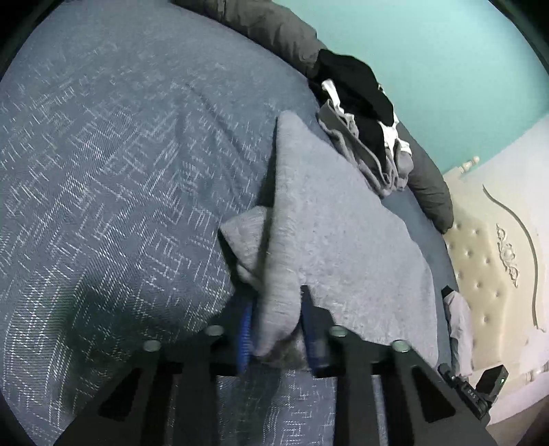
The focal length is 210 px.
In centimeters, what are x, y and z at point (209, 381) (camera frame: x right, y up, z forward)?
(-2.0, -4.6, 5.1)

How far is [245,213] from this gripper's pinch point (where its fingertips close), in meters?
0.05

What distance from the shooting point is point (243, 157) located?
0.574ft

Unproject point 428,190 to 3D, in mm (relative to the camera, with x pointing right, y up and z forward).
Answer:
(753, 207, 820)

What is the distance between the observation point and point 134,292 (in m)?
0.09

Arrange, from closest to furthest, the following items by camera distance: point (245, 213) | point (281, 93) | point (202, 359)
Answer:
point (202, 359)
point (245, 213)
point (281, 93)

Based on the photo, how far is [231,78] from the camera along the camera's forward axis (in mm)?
241

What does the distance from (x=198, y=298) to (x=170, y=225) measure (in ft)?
0.15

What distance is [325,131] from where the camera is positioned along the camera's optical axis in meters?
0.38

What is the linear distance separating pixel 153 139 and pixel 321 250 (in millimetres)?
148

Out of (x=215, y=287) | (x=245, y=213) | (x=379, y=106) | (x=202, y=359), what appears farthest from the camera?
(x=379, y=106)

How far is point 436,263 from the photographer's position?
26.81 inches

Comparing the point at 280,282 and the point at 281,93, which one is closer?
the point at 280,282

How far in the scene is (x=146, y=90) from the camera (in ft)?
0.43

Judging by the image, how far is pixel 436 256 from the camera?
729 millimetres

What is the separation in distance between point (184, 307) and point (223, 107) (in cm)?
19.4

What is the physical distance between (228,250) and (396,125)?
3.026 feet

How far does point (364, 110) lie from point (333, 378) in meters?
0.60

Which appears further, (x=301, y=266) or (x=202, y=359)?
(x=301, y=266)

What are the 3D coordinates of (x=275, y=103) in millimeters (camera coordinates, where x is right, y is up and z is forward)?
(1, 204, 289)

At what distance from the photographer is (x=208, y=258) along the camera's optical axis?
12.3 cm

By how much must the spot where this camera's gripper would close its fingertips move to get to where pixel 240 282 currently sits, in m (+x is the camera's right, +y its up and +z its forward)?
(-0.022, 0.003, 0.001)

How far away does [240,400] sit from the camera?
0.318 ft

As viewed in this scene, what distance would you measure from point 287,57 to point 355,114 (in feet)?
0.98

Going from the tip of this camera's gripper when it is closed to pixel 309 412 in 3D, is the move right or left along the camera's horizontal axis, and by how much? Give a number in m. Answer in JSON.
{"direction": "right", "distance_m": 0.027}

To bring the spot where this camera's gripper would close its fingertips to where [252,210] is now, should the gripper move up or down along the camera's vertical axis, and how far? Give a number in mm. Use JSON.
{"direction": "up", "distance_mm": 50}

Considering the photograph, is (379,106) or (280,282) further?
(379,106)
